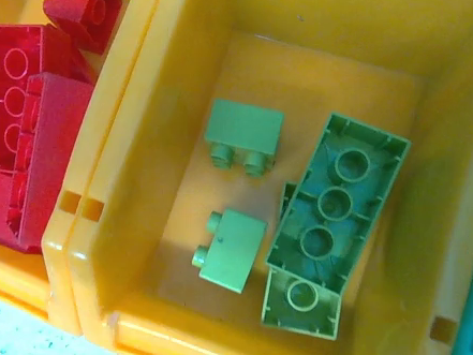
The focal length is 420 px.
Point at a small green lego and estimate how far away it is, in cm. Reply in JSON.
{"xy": [242, 131], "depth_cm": 18.0}
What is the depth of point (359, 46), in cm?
19.4
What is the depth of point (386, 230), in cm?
18.3
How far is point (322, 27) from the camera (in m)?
0.189
